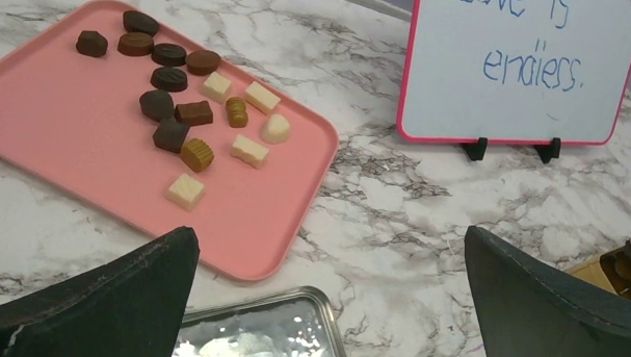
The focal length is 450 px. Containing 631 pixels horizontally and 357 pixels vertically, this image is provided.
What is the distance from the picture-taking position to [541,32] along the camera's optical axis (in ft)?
1.870

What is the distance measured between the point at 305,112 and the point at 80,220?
0.253m

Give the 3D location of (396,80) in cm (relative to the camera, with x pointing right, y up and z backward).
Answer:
(11.6, 13.8, -63.1)

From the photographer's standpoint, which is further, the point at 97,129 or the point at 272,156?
the point at 272,156

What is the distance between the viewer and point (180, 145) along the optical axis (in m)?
0.434

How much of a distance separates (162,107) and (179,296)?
34.3 centimetres

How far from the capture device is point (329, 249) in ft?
1.475

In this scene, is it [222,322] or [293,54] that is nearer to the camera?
[222,322]

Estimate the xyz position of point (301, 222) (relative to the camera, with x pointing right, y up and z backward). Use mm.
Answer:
(-12, -43, -443)

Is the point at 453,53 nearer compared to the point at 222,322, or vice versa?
the point at 222,322

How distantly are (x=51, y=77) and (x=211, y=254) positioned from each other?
228mm

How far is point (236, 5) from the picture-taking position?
1.946 feet

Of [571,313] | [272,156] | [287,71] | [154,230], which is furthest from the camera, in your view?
[287,71]

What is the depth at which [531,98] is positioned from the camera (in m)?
0.599

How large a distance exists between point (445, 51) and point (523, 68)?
0.133m

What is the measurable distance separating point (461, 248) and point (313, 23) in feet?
1.191

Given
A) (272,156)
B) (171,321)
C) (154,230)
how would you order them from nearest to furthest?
(171,321) < (154,230) < (272,156)

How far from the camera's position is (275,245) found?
1.409 ft

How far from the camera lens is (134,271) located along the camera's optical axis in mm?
108

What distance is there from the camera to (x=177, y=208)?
41.5 cm

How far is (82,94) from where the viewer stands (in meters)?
0.443

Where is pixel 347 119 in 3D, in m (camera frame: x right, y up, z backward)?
(0.041, 0.073, -0.555)

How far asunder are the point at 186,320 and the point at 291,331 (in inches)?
3.43
